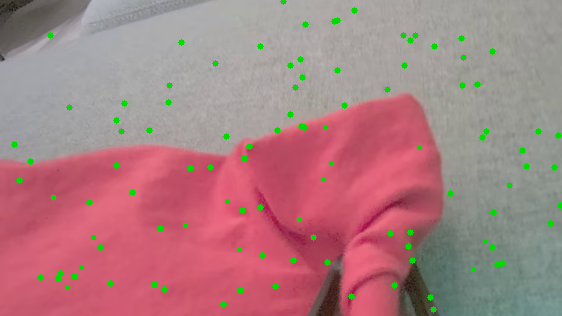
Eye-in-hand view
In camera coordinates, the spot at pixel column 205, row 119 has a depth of 202 millimeters.
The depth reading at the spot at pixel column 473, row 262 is 103 millimeters.
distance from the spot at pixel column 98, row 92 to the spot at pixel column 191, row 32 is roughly 69 millimeters
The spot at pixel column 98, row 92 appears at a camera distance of 270 millimeters.
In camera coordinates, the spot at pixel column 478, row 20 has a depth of 188 millimeters.
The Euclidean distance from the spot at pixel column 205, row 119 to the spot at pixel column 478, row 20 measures 130 millimeters.
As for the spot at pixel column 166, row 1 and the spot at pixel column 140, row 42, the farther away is the spot at pixel column 166, row 1.
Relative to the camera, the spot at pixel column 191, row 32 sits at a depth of 300 millimeters.
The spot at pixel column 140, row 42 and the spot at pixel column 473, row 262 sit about 281 millimeters from each other.
